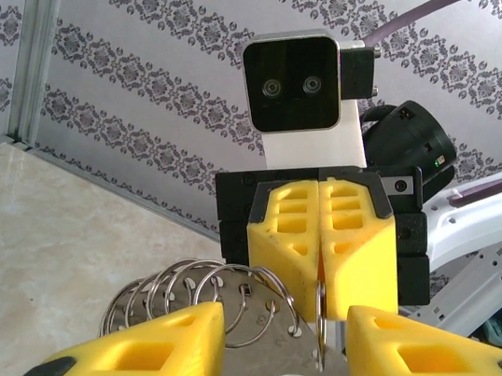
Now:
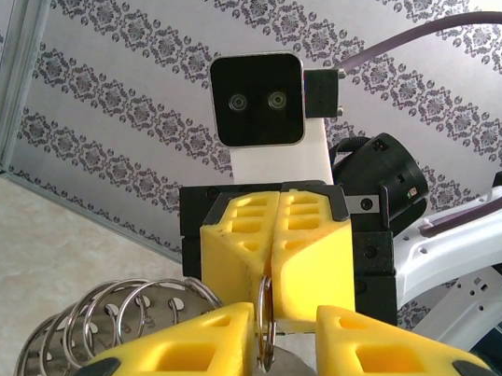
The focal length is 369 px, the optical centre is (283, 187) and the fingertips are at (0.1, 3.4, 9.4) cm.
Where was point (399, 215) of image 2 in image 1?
[427, 183]
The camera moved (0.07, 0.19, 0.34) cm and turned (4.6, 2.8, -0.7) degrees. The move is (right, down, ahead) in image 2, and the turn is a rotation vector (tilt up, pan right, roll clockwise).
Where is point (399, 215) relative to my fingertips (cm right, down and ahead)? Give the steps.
Match in image 1: (427, 183)
Lens distortion: small
Without the rotation = (427, 183) rotated by (-4.6, -2.8, 0.7) degrees = (407, 214)
Shift in x = 407 - 399 = 8 px, too small to triangulate
Estimated depth ≈ 26.6 cm
Right of the camera = (x - centre x) × depth / focal length = (399 - 283) × 26.6 / 369 = 8.4 cm
Down from the camera = (y - centre y) × depth / focal length = (215 - 187) × 26.6 / 369 = 2.0 cm
From the fingertips = (right, down, depth) - fingertips = (8.4, 2.0, 26.6) - (0.1, 3.4, 9.4) = (8.3, -1.4, 17.2) cm
Between the fingers? no
